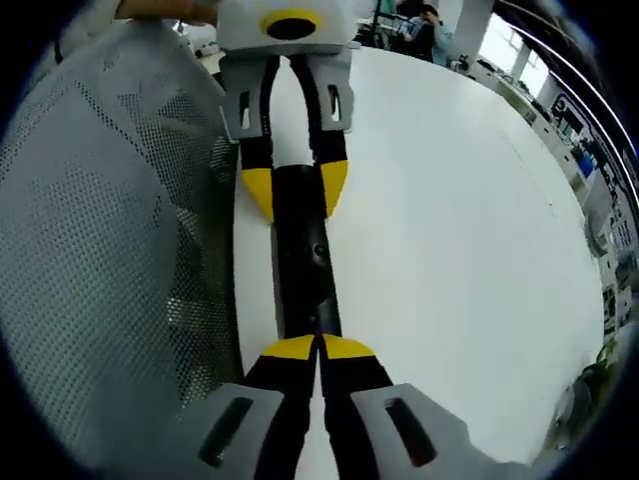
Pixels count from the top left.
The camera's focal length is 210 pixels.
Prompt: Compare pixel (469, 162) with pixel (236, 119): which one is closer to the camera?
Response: Pixel (236, 119)

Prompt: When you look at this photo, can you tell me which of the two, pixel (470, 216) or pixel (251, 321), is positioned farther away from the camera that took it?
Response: Pixel (470, 216)

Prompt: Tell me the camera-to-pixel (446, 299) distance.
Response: Approx. 6.3 inches

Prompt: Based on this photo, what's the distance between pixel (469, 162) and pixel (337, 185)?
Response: Approx. 9.8 inches

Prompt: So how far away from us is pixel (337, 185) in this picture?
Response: Approx. 6.2 inches

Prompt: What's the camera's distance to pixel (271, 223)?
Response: Approx. 7.1 inches

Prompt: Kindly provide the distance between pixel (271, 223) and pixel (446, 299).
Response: Approx. 6.9 inches

